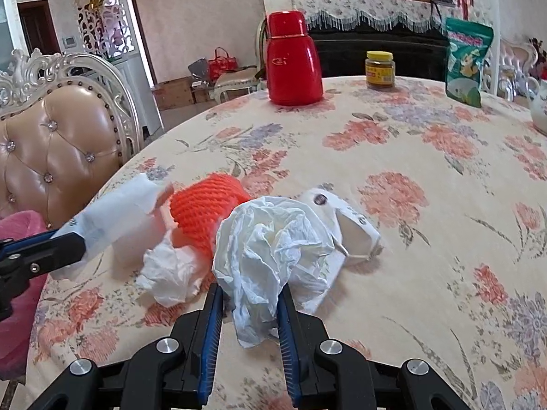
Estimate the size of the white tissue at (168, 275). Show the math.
Real span ~ 5.8 cm
Opposite edges: (153, 297), (191, 246)
Span in pixels = sqrt((191 - 153)**2 + (297 - 246)**2) = 64 px
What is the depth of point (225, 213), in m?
0.24
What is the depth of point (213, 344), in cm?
8.6
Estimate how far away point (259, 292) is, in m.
0.10
